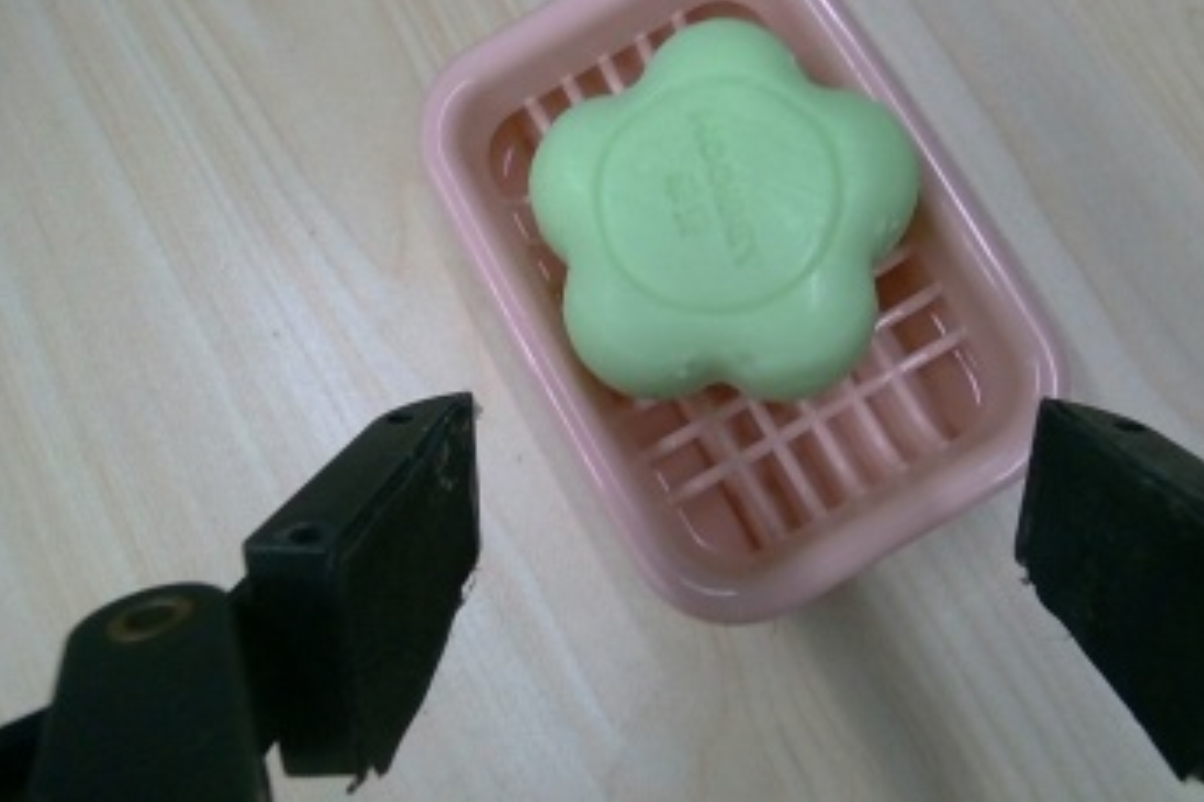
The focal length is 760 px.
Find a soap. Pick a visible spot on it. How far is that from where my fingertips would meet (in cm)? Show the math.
Where the fingertips would meet: at (733, 439), depth ≈ 11.2 cm
Soap: at (719, 208), depth ≈ 11.7 cm
Forward = object depth - fingertip depth = 11.7 - 11.2 = 0.5 cm
Right of the fingertips ≈ -0.2 cm
Down from the fingertips ≈ -3.5 cm
Straight-line distance = sqrt(forward^2 + right^2 + down^2) = sqrt(0.5^2 + (-0.2)^2 + (-3.5)^2) = 3.5 cm
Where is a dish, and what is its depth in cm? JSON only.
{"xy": [456, 120], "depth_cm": 14.4}
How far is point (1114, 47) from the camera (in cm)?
16.5
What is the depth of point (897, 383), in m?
0.14
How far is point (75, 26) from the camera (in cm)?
19.2
